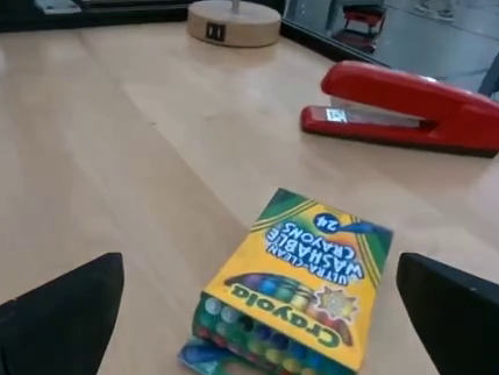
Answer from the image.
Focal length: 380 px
Cropping away the half of the image with the red stapler, which half would be kept, left or right?
Options: left | right
Answer: left
In a left-right mirrored copy of this photo, which side shows the red stapler, right or left?
Options: right | left
Answer: left
